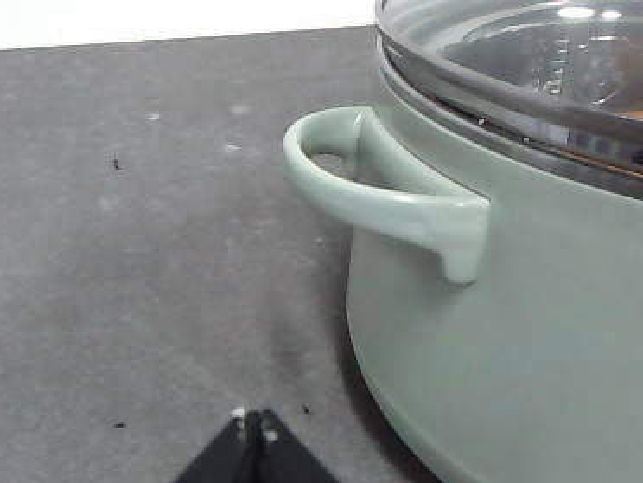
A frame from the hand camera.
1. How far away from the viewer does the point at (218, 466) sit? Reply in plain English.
The distance between the camera and the point at (218, 466) comes out to 105 mm.
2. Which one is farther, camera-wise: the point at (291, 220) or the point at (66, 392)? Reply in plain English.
Of the point at (291, 220) and the point at (66, 392), the camera is farther from the point at (291, 220).
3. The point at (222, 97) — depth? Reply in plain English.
In camera coordinates, the point at (222, 97) has a depth of 607 mm.
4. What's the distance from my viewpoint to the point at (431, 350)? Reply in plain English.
The distance from the camera to the point at (431, 350) is 239 mm.
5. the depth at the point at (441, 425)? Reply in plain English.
Along the camera's viewing axis, the point at (441, 425) is 243 mm out.
